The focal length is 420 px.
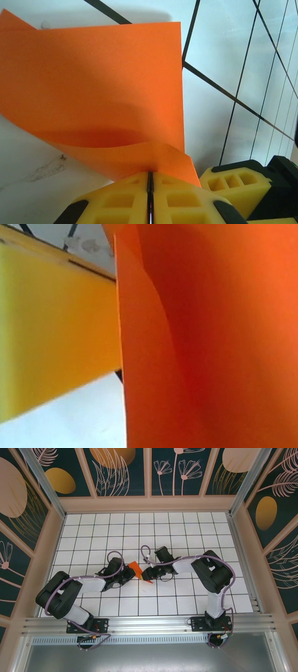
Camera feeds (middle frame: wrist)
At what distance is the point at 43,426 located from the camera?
0.570 ft

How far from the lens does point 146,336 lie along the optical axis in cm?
8.9

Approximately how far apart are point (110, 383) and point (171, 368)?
0.163ft

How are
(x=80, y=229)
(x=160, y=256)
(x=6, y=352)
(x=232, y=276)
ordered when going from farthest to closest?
(x=80, y=229), (x=160, y=256), (x=232, y=276), (x=6, y=352)

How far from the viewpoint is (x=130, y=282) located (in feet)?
0.294

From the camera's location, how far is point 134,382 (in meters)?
0.083

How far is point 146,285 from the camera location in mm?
91

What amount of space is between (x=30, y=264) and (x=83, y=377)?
25 millimetres

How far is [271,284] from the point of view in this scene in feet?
0.301

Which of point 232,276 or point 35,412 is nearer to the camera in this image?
point 232,276

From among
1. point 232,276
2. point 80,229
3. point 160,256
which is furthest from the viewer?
point 80,229

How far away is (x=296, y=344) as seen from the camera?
0.086 metres

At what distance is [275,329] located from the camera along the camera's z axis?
0.295 feet

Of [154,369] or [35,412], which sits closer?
[154,369]

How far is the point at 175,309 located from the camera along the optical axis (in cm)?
11.3

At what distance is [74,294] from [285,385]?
0.048 meters

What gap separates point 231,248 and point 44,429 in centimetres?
11.3

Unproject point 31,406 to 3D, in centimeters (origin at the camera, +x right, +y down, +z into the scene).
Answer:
(-2.3, 1.4, 8.3)

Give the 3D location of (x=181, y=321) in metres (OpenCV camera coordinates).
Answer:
(0.009, -0.004, 0.110)

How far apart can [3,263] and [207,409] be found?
0.185 feet

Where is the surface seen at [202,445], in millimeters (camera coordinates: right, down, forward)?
(13, 26, 98)

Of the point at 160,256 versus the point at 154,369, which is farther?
the point at 160,256
